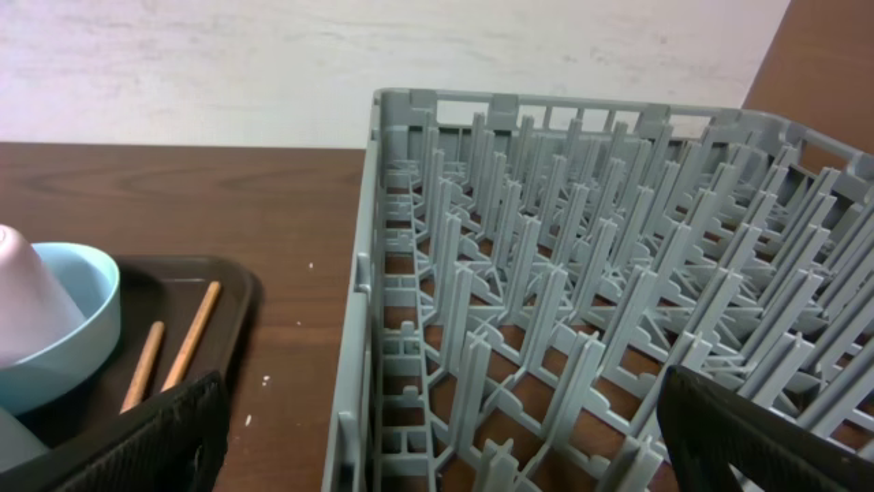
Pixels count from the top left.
<question>What distance lies between the bowl near x=49, y=371 and the tips of the gripper?</question>
<answer>About 0.25 m</answer>
<question>Check: the cup near x=41, y=315 lies to the left of the end effector?</question>
<answer>Yes</answer>
